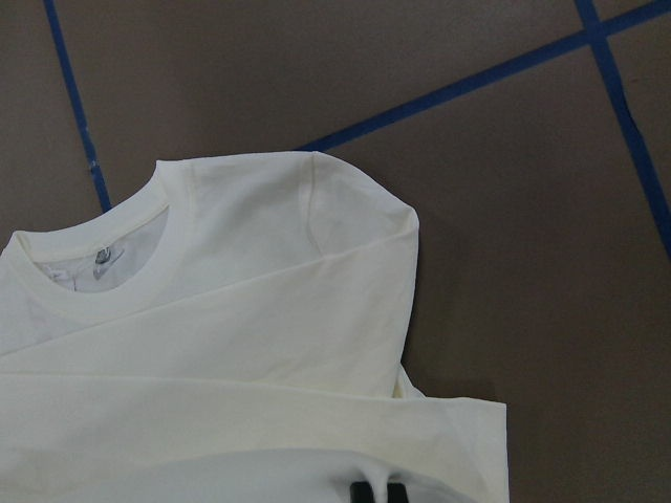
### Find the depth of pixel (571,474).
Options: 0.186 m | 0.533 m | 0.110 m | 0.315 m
0.315 m

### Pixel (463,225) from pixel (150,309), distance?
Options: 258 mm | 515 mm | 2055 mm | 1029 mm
258 mm

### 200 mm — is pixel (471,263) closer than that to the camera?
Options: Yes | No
No

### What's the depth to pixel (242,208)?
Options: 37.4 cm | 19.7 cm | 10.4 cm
37.4 cm

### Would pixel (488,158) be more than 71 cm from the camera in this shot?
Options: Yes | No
No

